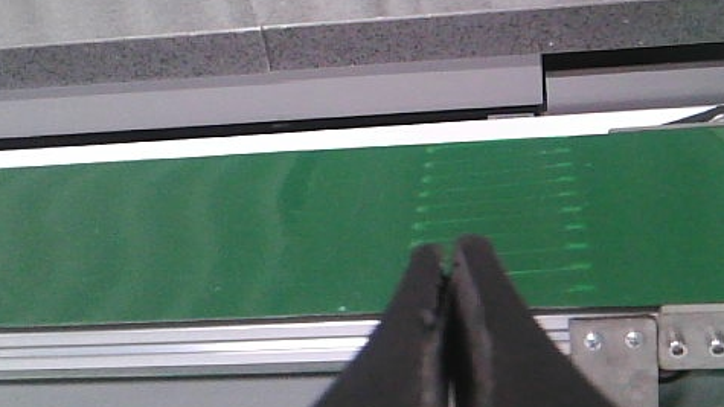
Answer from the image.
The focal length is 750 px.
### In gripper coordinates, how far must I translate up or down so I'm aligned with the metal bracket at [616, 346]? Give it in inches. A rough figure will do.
You'd move 5 in down.

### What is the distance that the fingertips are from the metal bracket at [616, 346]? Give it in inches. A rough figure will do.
About 8 in straight-line.

